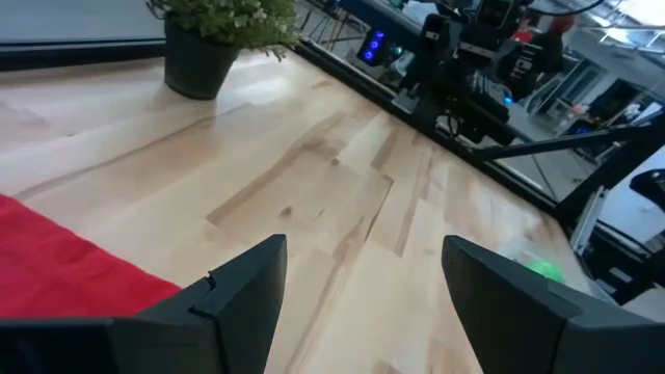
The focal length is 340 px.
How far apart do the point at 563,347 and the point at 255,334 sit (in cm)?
6.2

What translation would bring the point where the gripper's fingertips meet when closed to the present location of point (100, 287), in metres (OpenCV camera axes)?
(-0.138, 0.034, 0.072)

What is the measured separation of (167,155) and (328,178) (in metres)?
0.150

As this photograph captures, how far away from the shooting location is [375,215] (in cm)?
33.3

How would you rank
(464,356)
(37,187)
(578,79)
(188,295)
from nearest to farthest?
(188,295) < (37,187) < (464,356) < (578,79)

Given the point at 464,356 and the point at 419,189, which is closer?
the point at 464,356

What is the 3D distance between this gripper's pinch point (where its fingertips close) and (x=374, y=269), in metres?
0.181

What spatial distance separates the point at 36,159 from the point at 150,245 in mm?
105

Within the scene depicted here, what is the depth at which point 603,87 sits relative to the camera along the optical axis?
273.7 cm

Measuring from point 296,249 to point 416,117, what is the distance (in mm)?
422

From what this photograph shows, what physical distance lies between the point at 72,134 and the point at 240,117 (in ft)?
0.490

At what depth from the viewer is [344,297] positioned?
251 mm

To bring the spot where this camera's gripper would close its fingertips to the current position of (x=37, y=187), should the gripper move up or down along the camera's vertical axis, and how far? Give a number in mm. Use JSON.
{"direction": "up", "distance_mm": 21}

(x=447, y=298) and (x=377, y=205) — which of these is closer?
(x=447, y=298)

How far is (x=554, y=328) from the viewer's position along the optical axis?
0.197ft

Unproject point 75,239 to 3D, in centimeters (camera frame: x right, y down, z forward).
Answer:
(-15.3, 2.9, 19.6)

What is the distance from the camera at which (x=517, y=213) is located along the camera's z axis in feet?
1.614

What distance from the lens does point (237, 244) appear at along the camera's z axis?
0.247 meters

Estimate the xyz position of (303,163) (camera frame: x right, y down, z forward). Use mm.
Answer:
(-32, -27, 348)

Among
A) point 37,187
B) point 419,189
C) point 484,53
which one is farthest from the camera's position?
point 484,53

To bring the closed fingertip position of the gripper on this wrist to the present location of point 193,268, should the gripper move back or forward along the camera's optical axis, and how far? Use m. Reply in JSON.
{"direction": "forward", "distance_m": 0.111}

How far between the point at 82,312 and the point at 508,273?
198mm

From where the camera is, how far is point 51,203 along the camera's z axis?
21.4cm

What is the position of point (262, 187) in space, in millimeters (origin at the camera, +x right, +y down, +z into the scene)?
(-65, -2, 299)

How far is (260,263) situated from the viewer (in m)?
0.083

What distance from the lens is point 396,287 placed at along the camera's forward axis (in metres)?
0.278

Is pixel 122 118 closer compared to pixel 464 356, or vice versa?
pixel 464 356
